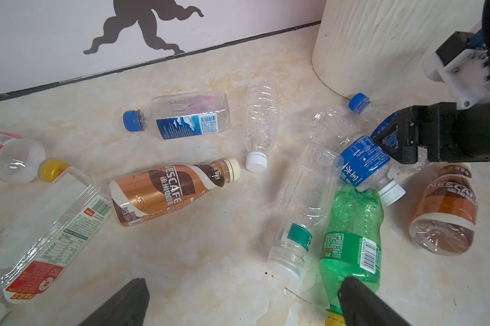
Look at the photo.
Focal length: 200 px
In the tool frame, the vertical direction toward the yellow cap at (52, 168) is down.
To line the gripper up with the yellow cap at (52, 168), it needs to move 9.6 inches left.
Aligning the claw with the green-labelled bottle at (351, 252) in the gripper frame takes 4.7 inches right and 3.2 inches down.
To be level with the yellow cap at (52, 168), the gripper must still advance 7.0 inches.
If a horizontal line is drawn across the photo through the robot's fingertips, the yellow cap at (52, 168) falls above it.
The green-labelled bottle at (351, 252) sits 8.7 inches from the camera.
